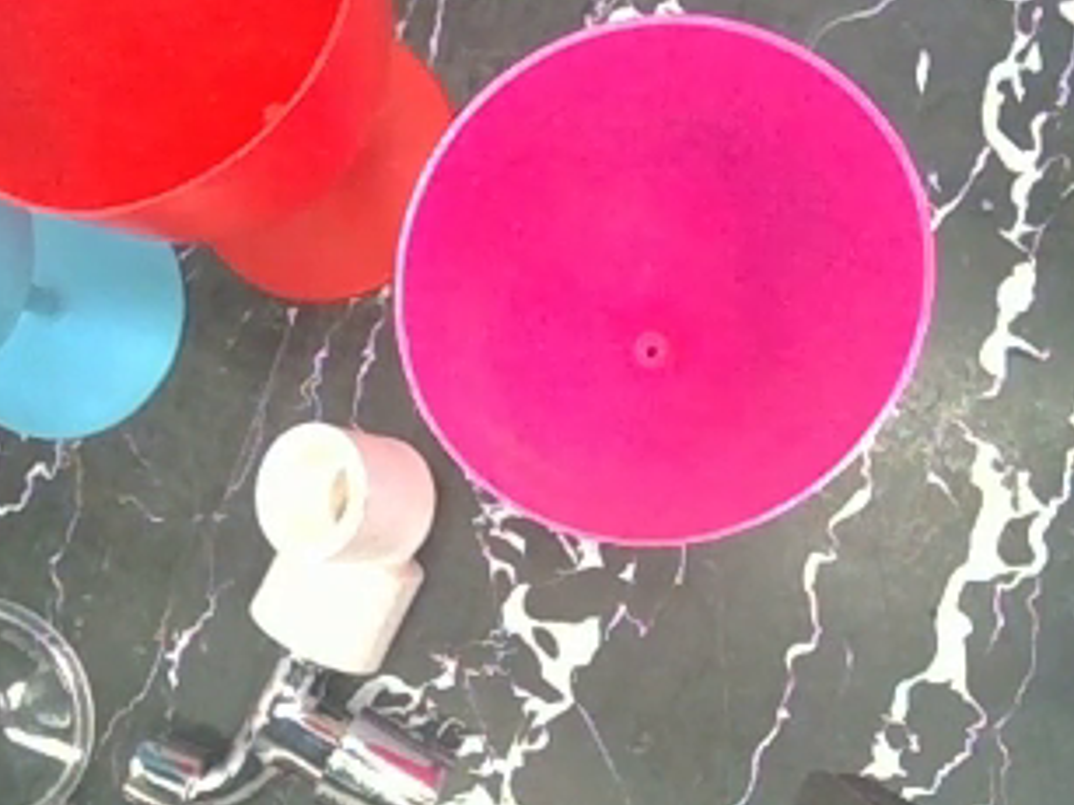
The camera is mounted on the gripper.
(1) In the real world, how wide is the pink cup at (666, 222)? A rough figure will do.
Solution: Approximately 3 in.
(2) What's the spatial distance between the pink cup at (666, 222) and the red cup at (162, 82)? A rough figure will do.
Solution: Approximately 4 in.
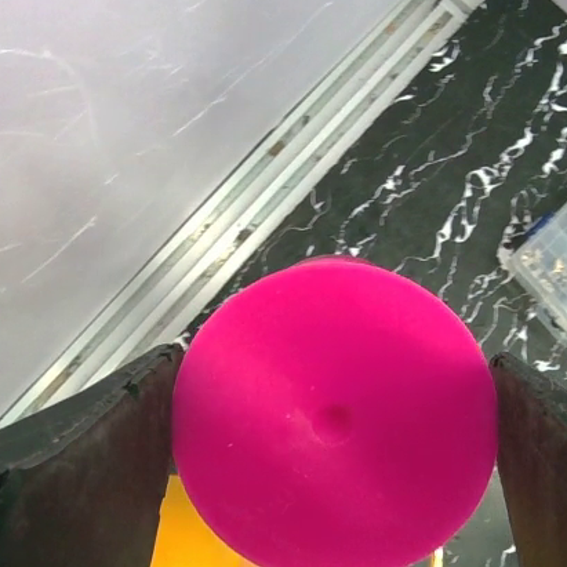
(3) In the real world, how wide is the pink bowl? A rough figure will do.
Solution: Approximately 3 in.
